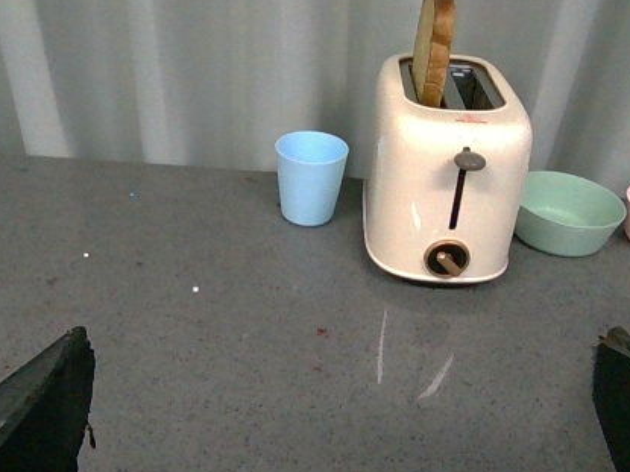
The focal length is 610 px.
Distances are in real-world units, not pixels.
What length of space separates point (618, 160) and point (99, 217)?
599mm

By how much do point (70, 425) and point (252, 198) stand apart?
628mm

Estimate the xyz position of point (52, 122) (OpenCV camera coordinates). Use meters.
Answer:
(-0.332, -0.144, 0.746)

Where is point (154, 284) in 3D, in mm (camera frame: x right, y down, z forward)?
(-150, 45, 561)

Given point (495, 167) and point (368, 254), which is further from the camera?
point (368, 254)

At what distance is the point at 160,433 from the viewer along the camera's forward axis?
0.421 metres

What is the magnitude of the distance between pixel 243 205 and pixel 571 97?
39.8 cm

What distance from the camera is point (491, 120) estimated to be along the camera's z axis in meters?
0.508

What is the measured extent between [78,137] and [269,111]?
25.8 centimetres

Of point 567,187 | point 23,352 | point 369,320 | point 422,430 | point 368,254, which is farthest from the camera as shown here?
point 567,187

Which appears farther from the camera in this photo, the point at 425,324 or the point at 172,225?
the point at 172,225

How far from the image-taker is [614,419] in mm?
96

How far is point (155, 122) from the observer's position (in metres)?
0.737

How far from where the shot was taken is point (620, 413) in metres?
0.095

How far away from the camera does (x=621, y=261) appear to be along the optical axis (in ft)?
2.087

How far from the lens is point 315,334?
0.516 metres

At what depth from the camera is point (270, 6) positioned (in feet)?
2.146

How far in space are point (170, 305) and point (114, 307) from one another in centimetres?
4.9

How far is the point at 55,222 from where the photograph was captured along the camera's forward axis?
0.645 metres

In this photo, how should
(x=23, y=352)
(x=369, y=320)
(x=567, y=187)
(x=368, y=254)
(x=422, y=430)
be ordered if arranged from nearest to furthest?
(x=422, y=430) < (x=23, y=352) < (x=369, y=320) < (x=368, y=254) < (x=567, y=187)

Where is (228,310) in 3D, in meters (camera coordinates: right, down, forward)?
(-0.077, 0.066, 0.537)

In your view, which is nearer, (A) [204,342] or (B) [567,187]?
(A) [204,342]

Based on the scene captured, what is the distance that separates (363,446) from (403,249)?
196 mm
